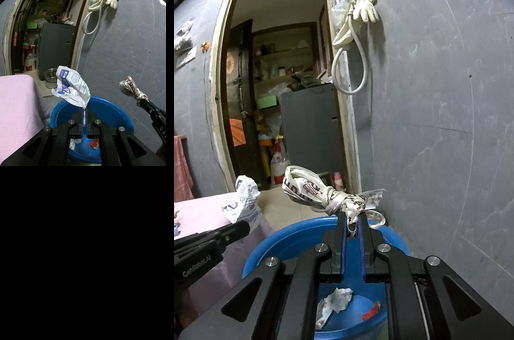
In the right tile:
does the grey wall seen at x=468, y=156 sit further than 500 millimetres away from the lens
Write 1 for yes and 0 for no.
0
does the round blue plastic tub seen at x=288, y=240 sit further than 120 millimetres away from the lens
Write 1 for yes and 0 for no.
1
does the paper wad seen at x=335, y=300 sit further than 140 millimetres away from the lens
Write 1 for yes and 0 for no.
1
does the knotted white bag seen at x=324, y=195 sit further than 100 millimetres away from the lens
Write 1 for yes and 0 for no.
1
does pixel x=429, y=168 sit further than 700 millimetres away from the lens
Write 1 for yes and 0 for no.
0
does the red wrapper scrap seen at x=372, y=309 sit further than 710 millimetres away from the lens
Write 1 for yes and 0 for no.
0
